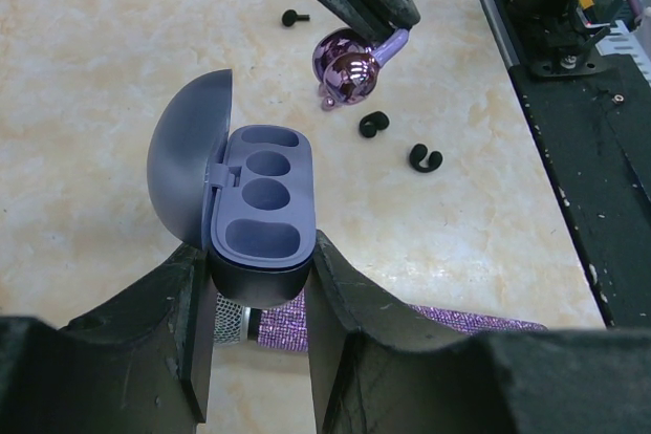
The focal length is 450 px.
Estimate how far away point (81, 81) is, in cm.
45.7
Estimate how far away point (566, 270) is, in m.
0.333
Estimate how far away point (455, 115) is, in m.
0.411
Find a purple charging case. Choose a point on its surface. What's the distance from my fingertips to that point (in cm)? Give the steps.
Where the fingertips would meet: at (258, 241), depth ≈ 14.9 cm
Purple charging case: at (228, 181), depth ≈ 12.5 cm
Forward = object depth − fingertip depth = 12.5 − 14.9 = -2.4 cm
Right of the fingertips ≈ -0.9 cm
Down from the fingertips ≈ -1.9 cm
Total distance = √(forward² + right² + down²) = √((-2.4)² + (-0.9)² + (-1.9)²) = 3.2 cm
